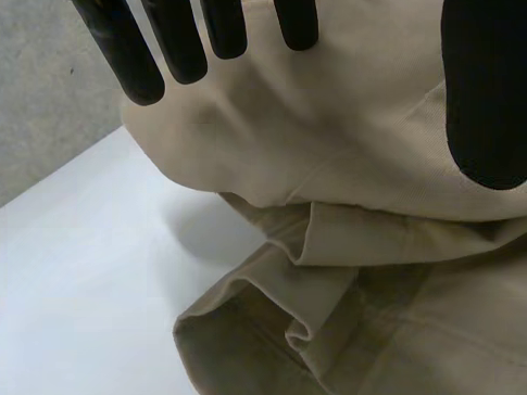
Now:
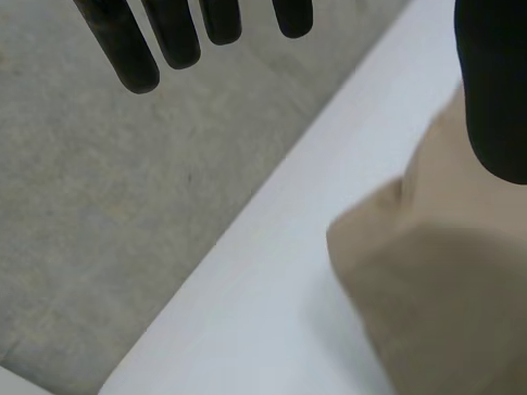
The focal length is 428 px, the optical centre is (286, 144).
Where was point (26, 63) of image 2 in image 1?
out of view
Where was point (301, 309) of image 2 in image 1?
[142, 205]
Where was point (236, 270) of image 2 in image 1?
[93, 173]
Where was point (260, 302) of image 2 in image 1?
[104, 199]
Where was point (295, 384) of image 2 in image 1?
[105, 272]
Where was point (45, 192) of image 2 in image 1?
out of view
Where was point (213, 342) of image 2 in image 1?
[39, 234]
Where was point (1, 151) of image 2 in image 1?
out of view
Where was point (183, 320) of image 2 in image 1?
[17, 216]
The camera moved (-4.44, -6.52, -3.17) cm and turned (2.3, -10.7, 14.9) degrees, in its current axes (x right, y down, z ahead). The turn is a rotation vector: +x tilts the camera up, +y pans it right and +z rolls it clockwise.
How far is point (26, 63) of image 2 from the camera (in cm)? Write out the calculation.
Same point in image 1: out of view, so can't triangulate
Depth ≈ 57.7 cm
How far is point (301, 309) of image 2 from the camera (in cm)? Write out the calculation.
Same point in image 1: (142, 205)
Lens distortion: small
With the camera's turn undone = (142, 205) rotated by (-2.3, 10.7, -14.9) degrees = (247, 244)
Disparity in y = 244 - 309 = -65 px
Pixels from centre = 244 - 144 = 100 px
Depth = (focal length · move down - pixels from centre · move ahead) / disparity = (428 · (-6.52) - 100 · (-3.17)) / (-65) = (-2790.56 - (-317)) / (-65) = -2473.56 / (-65) = 38.1 cm
